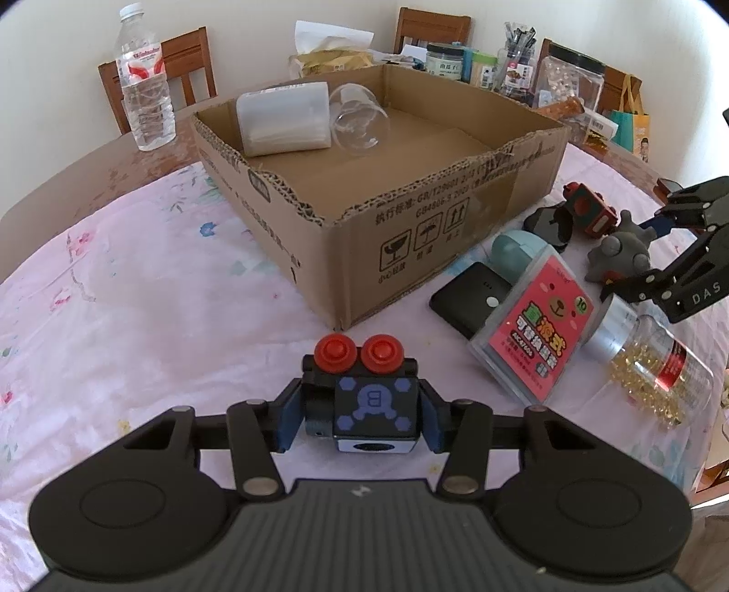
Of the two, pixel (409, 154) and pixel (134, 544), which is closest to the camera? -> pixel (134, 544)
Find the distance between pixel (621, 135) and the camera. Use m. -> 0.655
Could you estimate how far pixel (344, 76) is from the camera, in m? -> 0.322
Is pixel (644, 232) nearer than 0.5 m to the camera or not? (Y/N) -> Y
What depth does the camera see pixel (310, 104) at, in m? -> 0.261
What distance is pixel (631, 232) from the camera at, in m? -> 0.202
What's the as-the-crow-flies distance from pixel (631, 232) to pixel (409, 154), in m? -> 0.209
how far away is pixel (621, 135) from pixel (644, 232)
Use m. -> 0.803
